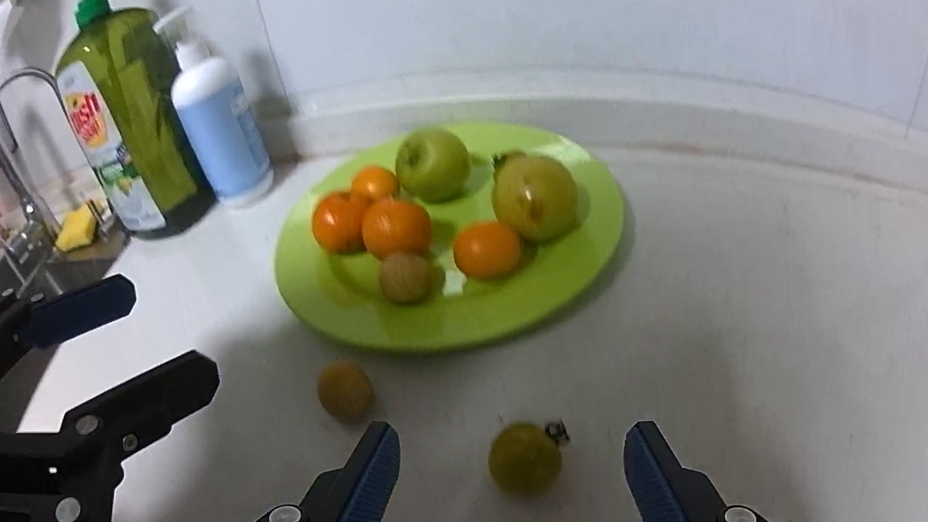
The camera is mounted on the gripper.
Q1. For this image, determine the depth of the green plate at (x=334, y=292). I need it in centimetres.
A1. 23.7 centimetres.

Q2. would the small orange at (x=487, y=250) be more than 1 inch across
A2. Yep.

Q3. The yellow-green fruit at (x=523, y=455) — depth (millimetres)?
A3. 157 millimetres.

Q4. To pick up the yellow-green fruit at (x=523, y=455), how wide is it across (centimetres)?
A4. 2.7 centimetres.

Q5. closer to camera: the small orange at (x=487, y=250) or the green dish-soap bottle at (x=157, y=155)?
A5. The small orange.

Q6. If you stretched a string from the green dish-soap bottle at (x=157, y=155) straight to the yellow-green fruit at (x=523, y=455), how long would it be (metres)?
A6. 0.371 metres.

